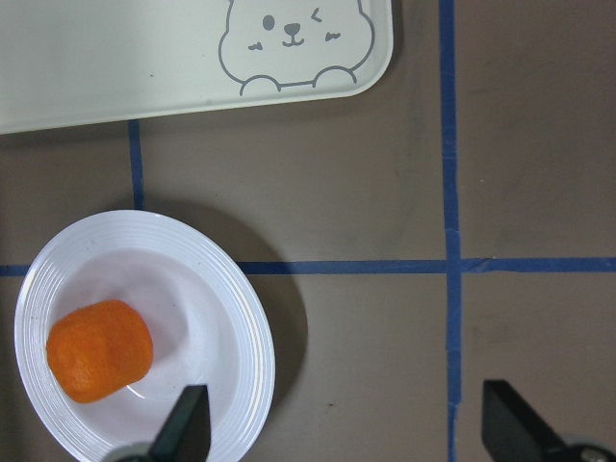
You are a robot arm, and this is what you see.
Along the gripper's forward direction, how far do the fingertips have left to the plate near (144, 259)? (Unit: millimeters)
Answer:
190mm
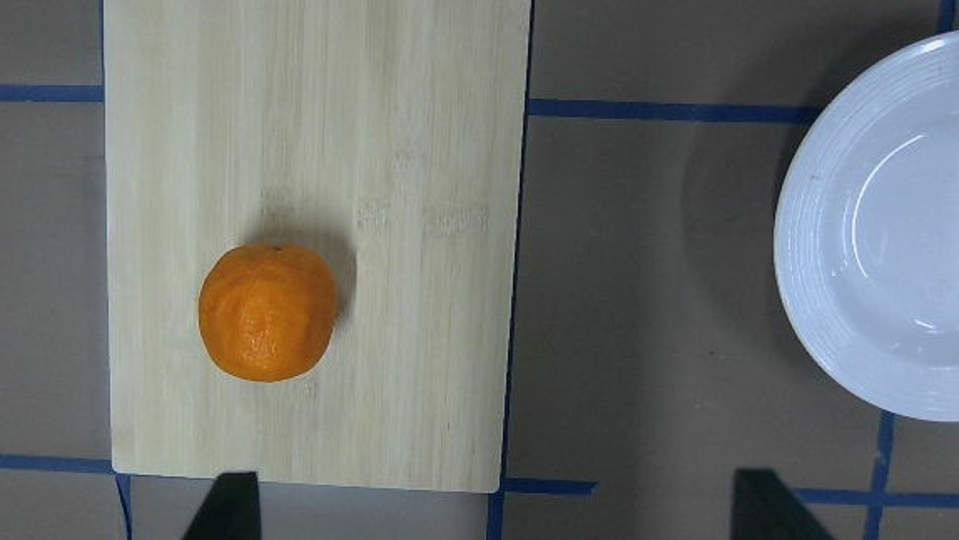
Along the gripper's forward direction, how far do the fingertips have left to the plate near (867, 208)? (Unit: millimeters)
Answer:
297mm
